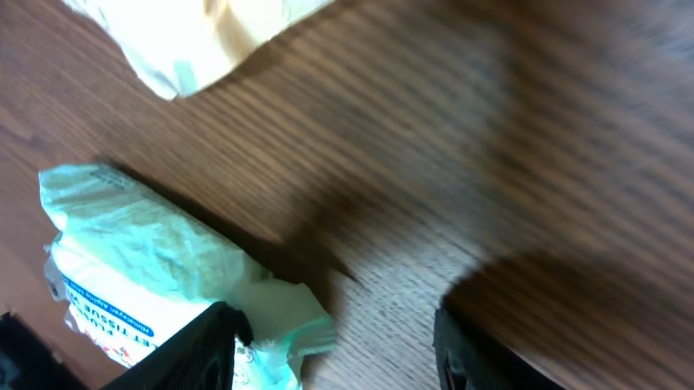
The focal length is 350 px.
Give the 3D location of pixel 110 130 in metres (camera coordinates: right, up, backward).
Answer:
(-0.092, 0.025, -0.137)

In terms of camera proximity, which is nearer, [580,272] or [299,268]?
[580,272]

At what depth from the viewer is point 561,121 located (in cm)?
7.0

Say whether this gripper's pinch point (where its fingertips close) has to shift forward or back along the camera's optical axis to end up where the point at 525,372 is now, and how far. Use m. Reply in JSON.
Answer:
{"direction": "back", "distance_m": 0.036}

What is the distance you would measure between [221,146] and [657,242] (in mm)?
113

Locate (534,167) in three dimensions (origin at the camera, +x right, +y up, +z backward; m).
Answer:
(0.041, 0.006, -0.075)

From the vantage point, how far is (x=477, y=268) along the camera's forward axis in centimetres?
8.8

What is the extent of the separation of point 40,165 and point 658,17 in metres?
0.23

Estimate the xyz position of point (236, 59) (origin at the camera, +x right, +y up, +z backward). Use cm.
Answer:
(-2.3, 2.9, -7.7)

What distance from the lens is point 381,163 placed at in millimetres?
90

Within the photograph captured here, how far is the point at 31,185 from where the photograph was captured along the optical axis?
18.4 centimetres

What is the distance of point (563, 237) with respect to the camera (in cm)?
7.7

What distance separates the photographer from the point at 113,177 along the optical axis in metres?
0.13

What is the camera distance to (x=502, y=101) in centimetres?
7.3

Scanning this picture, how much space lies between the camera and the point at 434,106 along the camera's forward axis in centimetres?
8.0

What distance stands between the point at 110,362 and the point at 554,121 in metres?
0.27

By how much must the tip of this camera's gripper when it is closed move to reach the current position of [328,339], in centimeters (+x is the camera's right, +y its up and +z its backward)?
(-0.5, -0.8, -0.9)

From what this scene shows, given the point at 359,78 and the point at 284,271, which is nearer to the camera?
the point at 359,78

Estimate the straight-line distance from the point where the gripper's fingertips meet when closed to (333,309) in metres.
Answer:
0.02

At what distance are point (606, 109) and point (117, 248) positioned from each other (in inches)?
5.25

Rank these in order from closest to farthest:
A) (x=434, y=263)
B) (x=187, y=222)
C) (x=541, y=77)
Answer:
(x=541, y=77) → (x=434, y=263) → (x=187, y=222)

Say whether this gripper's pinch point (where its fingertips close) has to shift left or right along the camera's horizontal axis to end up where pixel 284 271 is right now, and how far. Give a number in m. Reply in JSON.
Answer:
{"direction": "left", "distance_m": 0.020}

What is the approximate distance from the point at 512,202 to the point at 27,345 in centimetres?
36.2

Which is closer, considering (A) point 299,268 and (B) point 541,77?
(B) point 541,77

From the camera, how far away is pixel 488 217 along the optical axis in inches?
3.25

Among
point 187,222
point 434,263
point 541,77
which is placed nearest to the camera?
point 541,77
